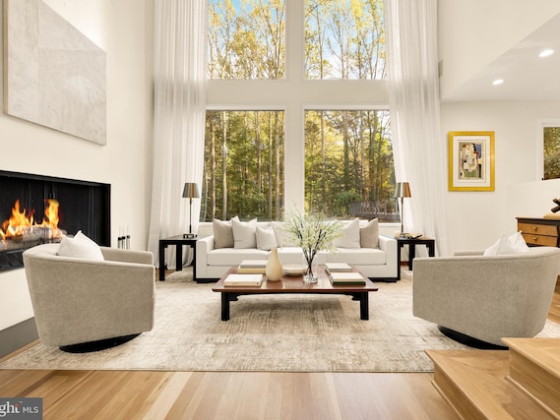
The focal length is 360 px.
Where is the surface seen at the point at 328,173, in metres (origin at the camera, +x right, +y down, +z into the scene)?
(0.78, -0.59, 5.80)

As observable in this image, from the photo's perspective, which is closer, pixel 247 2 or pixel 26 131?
pixel 26 131

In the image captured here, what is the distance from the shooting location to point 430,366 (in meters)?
2.13

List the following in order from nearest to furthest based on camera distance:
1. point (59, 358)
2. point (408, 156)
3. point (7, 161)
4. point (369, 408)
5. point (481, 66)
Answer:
point (369, 408) < point (59, 358) < point (7, 161) < point (481, 66) < point (408, 156)

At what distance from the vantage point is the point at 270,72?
230 inches

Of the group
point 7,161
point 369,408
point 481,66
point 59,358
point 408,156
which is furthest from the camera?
point 408,156

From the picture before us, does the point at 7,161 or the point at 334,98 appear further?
the point at 334,98

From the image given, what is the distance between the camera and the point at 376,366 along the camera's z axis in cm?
213

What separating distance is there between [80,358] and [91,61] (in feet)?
10.1

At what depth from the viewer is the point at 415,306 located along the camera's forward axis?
8.52 feet

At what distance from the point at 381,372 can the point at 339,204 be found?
12.7 feet

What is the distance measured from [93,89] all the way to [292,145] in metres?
2.88

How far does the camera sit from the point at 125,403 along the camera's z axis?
69.9 inches

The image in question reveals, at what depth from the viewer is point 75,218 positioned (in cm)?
384

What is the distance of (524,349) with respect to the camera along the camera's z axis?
1552mm

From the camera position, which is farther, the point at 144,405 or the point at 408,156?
the point at 408,156

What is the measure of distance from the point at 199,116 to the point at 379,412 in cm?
495

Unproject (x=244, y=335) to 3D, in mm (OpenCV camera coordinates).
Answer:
(-258, 921, 2633)

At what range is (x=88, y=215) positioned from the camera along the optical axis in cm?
405

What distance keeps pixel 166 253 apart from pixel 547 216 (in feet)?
16.5

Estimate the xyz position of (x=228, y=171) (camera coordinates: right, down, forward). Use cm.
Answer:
(-83, -63, 587)

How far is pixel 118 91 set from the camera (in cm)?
457

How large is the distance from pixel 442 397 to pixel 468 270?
2.85 ft
